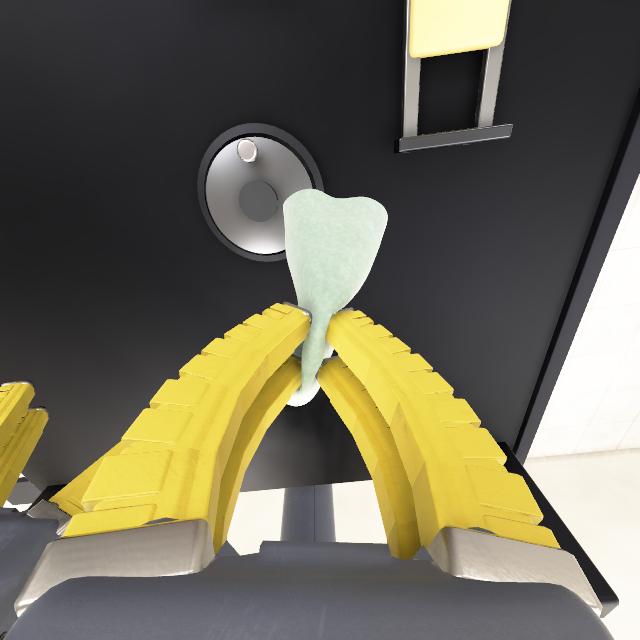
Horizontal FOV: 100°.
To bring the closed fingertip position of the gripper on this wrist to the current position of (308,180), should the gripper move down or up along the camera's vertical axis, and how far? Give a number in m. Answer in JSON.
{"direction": "up", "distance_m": 0.192}

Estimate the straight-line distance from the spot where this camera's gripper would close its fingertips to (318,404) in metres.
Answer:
0.441

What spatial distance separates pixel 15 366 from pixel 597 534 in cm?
261.1

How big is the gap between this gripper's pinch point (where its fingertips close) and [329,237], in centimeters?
6.0

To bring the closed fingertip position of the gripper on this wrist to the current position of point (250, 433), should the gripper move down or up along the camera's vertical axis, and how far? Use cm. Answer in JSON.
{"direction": "down", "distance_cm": 3.0}

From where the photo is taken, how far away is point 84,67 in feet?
0.988

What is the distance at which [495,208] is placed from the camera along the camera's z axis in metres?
0.383

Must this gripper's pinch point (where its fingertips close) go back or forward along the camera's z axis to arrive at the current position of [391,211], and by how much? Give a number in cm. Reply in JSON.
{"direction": "forward", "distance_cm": 23.5}

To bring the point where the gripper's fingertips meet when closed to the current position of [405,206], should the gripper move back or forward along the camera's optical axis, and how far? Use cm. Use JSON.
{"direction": "forward", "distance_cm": 23.2}

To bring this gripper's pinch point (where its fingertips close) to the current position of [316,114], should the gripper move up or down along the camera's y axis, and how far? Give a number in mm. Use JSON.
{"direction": "up", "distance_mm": 264}

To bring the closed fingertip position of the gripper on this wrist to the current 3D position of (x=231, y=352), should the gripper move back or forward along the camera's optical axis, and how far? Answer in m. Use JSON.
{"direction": "back", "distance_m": 0.051}

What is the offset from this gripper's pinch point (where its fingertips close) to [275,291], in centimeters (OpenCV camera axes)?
(-6.9, -6.0, 28.8)

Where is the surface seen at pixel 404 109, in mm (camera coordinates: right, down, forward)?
(99, -246, 312)

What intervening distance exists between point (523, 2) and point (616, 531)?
2445 millimetres

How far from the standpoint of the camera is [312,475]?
2.200 ft

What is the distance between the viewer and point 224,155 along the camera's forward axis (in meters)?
0.327

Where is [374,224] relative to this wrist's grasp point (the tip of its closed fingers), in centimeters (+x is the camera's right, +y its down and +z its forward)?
(3.6, -7.2, 1.7)

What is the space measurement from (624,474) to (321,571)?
2811mm

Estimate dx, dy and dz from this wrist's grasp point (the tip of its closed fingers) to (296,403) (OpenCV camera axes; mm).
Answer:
(-14, 49, 54)

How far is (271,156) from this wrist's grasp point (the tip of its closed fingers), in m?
0.285
